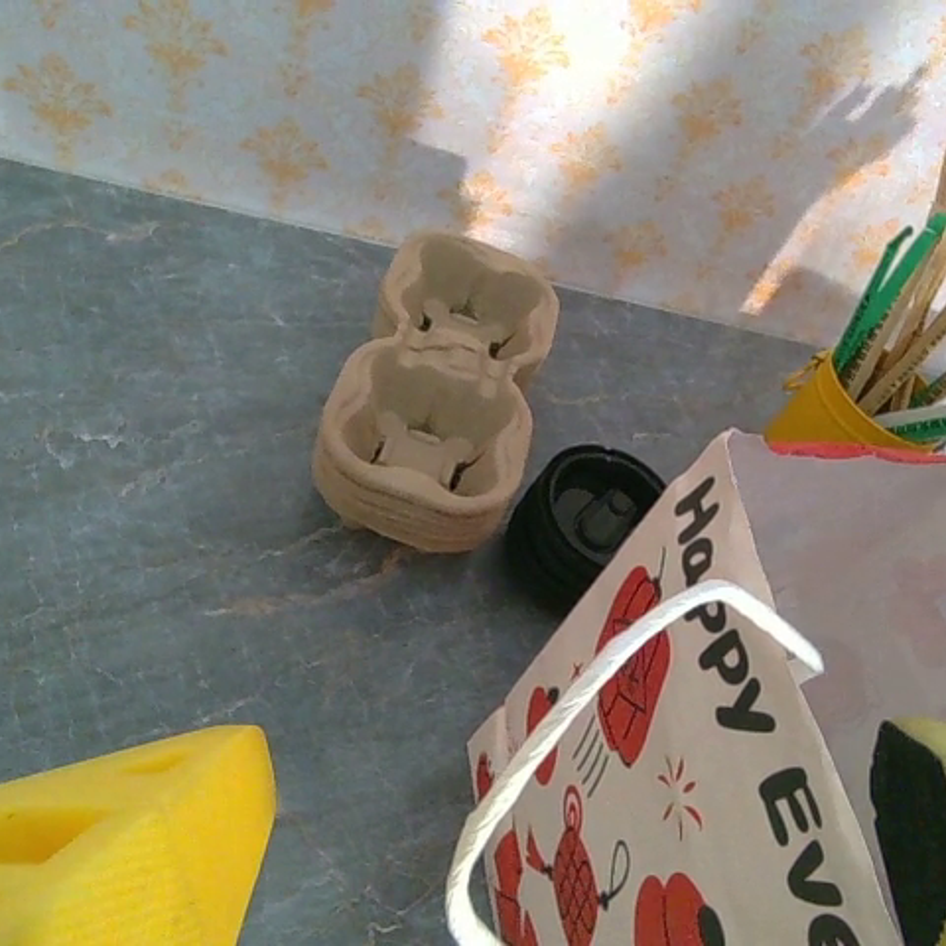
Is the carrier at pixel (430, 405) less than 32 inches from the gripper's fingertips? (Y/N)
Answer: Y
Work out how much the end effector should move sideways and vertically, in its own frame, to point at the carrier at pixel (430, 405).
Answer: left 3.1 inches, down 3.4 inches
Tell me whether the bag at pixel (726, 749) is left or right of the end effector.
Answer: right
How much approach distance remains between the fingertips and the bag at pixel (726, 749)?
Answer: roughly 2.5 inches
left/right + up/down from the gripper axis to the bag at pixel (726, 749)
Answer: right 1.4 inches, down 2.5 inches
